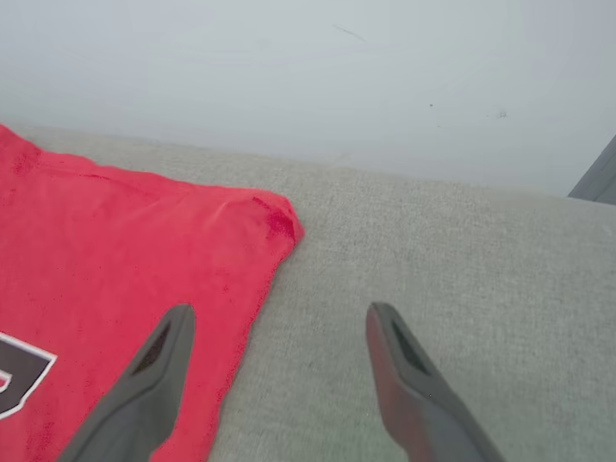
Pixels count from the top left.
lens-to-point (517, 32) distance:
328 mm
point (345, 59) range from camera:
362 mm
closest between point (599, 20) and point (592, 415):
Point (592, 415)
